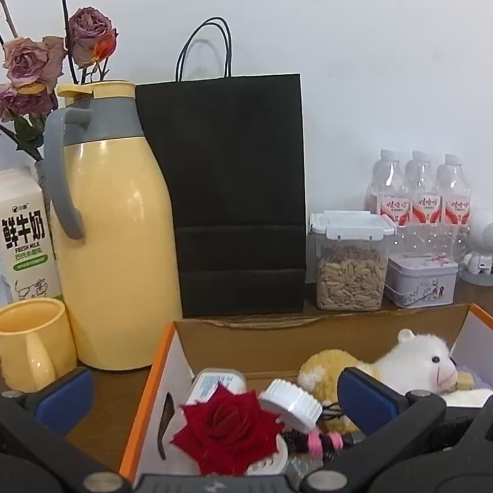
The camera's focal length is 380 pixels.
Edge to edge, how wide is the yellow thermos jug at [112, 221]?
13.0 cm.
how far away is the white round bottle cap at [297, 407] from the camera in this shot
21.1 cm.
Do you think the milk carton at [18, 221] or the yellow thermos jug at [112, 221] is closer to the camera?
The yellow thermos jug.
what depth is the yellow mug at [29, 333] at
34.3 cm.
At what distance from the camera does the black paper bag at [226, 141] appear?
46.7 cm.
